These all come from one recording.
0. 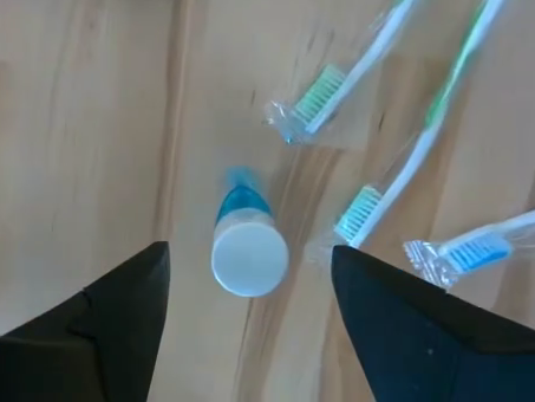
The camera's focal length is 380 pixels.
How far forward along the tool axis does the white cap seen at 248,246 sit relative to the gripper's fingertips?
2.0 cm

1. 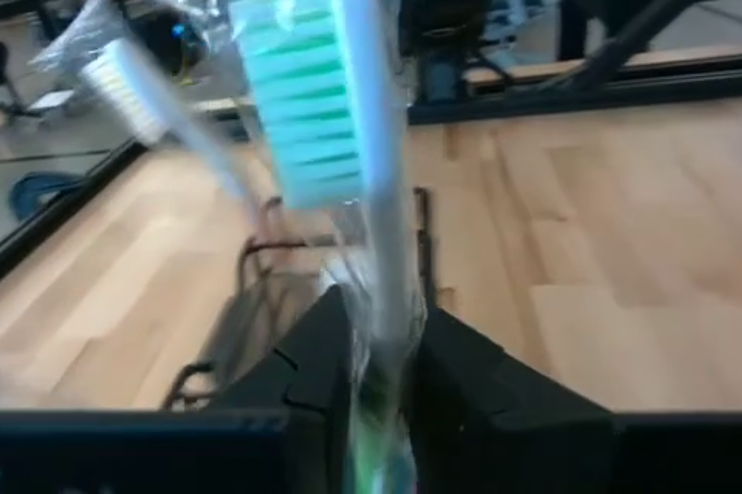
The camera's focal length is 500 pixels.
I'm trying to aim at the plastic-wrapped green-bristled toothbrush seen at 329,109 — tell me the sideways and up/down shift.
0.9 cm left, 4.5 cm up

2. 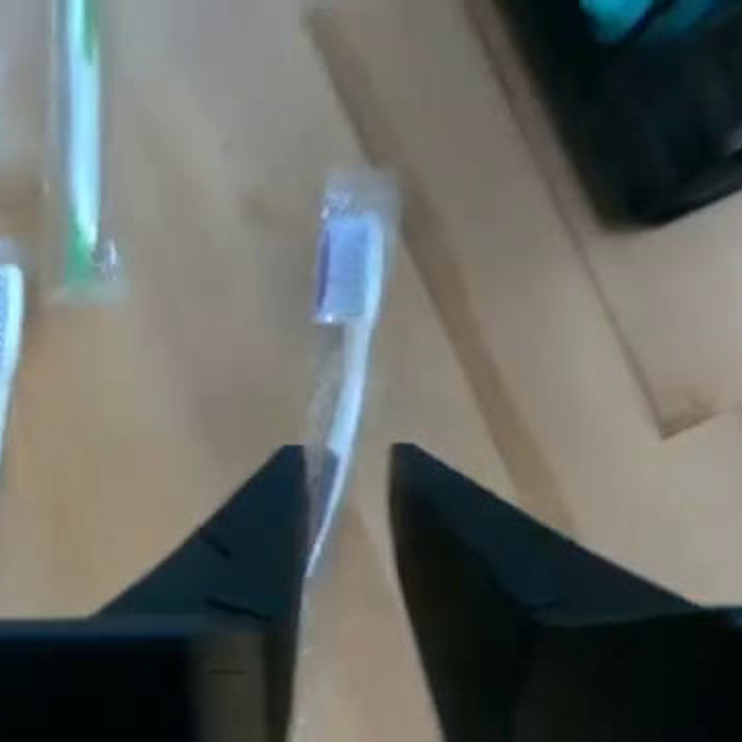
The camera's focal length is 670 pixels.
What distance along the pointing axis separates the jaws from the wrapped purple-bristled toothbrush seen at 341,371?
9.4 cm

